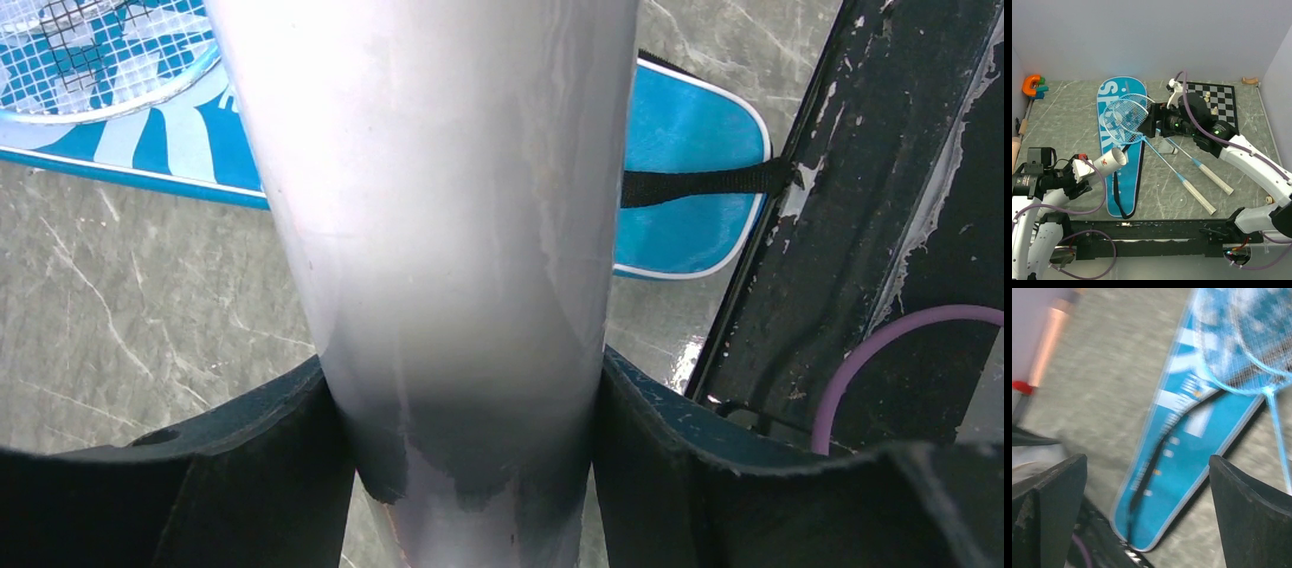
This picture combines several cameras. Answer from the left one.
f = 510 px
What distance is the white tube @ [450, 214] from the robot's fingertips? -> 87 mm.
